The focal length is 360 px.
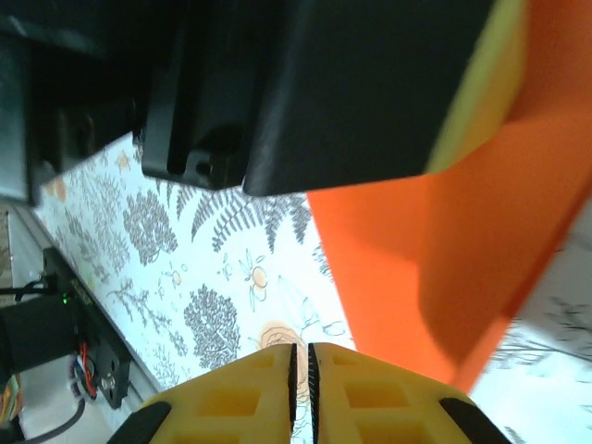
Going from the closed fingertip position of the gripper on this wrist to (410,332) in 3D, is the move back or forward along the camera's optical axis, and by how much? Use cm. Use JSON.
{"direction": "forward", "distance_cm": 3.5}

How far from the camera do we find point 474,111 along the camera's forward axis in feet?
0.226

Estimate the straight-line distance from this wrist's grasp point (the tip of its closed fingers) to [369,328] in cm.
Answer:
5.3

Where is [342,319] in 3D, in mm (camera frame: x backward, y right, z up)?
(-148, 18, -40)

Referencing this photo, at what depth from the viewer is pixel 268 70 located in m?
0.063

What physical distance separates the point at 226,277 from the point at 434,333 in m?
0.114

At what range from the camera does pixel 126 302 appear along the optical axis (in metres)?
0.294

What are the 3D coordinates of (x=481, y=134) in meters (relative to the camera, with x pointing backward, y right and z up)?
(-0.080, 0.041, 0.019)

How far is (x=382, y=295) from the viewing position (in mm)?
134

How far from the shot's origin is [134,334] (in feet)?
0.963

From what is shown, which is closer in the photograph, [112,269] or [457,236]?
[457,236]

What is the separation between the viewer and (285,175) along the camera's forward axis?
6.8 centimetres

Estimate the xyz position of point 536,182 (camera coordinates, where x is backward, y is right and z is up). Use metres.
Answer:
(-0.096, 0.064, 0.011)

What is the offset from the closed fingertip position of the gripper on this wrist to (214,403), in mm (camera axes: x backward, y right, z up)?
(24, -17, 1)

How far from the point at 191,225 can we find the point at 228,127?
149 millimetres

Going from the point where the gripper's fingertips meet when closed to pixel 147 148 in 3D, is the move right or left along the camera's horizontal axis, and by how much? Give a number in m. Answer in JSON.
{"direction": "left", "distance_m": 0.030}

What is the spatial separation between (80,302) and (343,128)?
1.210 ft

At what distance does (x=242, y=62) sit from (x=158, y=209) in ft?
0.621

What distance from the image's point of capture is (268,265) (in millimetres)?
172

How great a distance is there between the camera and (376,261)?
13.3 cm

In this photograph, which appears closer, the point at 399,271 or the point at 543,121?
the point at 543,121

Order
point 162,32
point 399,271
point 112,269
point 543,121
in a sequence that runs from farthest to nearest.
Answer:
point 112,269 > point 399,271 > point 543,121 > point 162,32

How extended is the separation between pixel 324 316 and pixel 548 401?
81 mm

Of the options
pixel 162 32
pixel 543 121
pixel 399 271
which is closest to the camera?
pixel 162 32

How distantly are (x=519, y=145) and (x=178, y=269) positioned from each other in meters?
0.198

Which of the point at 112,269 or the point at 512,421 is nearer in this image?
the point at 512,421

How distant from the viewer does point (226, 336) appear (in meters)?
0.205
